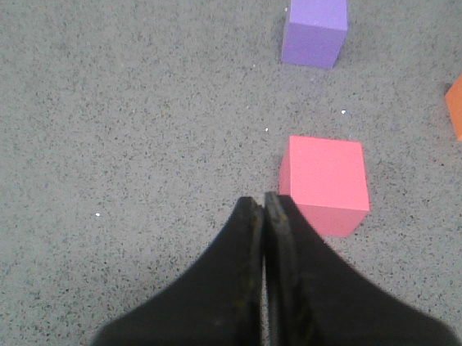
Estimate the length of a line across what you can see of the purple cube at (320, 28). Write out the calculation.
Physical size: about 6.4 cm
Opposite edges: (285, 23), (346, 32)
Apparent size = sqrt((346 - 285)^2 + (32 - 23)^2) = 62 px
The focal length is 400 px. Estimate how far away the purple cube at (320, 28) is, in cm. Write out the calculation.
Distance from the camera = focal length * physical size / apparent size = 400 * 6.4 / 62 = 41.3 cm
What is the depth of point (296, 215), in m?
0.099
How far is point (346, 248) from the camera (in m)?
0.343
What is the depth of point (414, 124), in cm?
42.9
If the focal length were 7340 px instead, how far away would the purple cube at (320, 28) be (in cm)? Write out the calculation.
Distance from the camera = focal length * physical size / apparent size = 7340 * 6.4 / 62 = 757.7 cm
